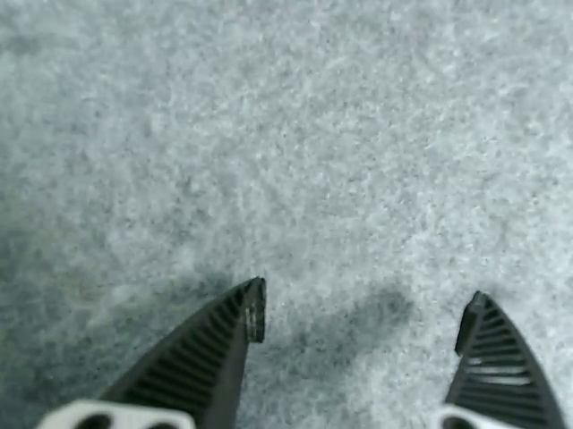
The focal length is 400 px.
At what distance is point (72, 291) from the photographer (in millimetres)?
133

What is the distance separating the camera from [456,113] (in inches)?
5.72

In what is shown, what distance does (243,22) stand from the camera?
0.149 metres

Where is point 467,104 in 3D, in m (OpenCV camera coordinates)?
(0.061, -0.040, 0.146)

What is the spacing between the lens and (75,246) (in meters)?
0.135

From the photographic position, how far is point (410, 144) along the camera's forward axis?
14.3 cm

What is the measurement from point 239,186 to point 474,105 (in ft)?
0.293

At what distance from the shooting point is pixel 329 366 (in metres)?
0.131

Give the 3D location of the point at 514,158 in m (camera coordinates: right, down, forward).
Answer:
(0.077, -0.020, 0.143)

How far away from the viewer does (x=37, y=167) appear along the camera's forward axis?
139 mm

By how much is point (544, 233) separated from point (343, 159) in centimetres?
7.4

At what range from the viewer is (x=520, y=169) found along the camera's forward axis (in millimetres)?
143

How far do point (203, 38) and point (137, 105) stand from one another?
3.4 centimetres

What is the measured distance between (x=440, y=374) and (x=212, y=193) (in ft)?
0.315

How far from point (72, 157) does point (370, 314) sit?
0.376 ft

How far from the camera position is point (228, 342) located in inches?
3.87

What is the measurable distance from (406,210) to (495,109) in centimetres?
5.0

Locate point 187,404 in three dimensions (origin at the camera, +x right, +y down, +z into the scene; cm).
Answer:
(-2.2, 3.8, 8.0)
